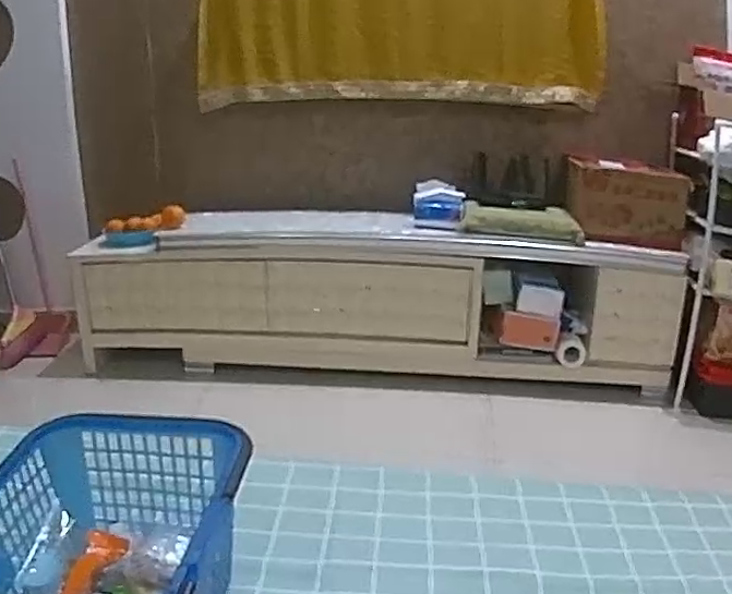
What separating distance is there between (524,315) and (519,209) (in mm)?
285

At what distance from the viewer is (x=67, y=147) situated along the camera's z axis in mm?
1973

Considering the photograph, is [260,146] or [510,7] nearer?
[510,7]

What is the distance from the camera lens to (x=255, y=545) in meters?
0.51

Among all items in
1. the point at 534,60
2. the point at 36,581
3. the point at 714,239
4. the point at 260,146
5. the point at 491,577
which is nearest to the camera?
the point at 36,581

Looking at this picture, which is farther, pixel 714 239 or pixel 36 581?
pixel 714 239

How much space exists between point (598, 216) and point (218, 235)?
3.239 feet

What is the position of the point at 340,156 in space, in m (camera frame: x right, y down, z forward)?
(-0.065, -0.419, 1.963)

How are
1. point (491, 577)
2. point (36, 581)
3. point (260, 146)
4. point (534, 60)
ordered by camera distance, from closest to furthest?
point (36, 581) < point (491, 577) < point (534, 60) < point (260, 146)

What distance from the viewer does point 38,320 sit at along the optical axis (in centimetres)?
207.6

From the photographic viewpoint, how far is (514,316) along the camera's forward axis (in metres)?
1.74

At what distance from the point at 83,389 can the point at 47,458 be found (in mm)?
1405

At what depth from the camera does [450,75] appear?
180.3 centimetres

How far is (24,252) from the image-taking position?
6.790 ft

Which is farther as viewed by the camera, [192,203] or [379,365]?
[192,203]

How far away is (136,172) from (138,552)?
1812 millimetres

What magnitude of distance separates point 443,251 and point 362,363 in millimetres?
373

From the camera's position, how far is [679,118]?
70.86 inches

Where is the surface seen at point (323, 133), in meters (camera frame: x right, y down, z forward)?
(-0.112, -0.487, 1.945)

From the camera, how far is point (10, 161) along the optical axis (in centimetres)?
198.1

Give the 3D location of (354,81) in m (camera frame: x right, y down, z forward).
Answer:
(-0.017, -0.612, 1.826)

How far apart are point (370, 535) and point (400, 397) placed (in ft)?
3.89

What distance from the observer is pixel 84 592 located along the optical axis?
1.308 ft
